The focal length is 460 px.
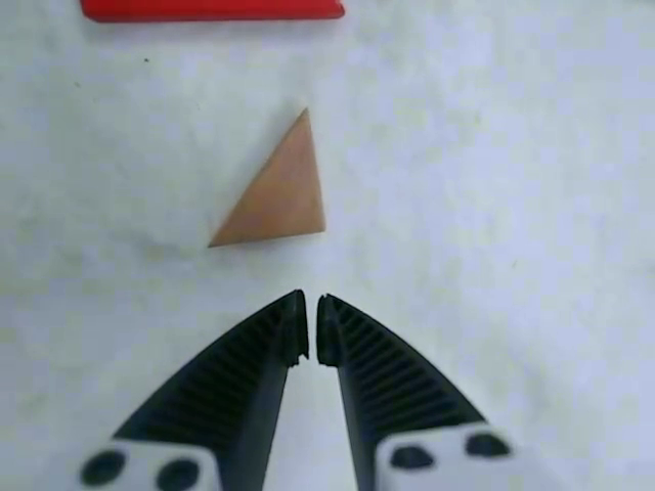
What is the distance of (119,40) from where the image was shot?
0.142 m

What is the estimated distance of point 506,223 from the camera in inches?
6.09

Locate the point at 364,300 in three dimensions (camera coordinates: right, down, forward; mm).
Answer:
(15, 21, 160)

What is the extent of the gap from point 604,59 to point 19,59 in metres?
0.180

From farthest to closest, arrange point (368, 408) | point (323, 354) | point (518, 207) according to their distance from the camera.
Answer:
1. point (518, 207)
2. point (323, 354)
3. point (368, 408)

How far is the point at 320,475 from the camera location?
0.175 m

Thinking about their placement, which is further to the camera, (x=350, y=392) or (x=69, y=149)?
(x=69, y=149)

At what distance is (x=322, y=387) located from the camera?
0.548 ft

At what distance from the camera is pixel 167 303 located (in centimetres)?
16.0

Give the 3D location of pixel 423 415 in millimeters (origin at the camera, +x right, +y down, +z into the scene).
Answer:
(19, 33, 86)

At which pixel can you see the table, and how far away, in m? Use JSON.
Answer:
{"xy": [511, 154], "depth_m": 0.150}

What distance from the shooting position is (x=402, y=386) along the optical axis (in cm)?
9.5

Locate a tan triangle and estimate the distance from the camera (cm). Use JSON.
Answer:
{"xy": [278, 193], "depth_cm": 14.3}

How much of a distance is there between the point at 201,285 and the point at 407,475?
0.343 ft

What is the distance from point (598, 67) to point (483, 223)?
59mm

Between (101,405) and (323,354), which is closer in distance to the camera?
(323,354)

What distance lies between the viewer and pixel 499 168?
0.151m

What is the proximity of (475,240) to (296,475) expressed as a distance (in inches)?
4.27

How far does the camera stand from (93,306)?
0.526 ft
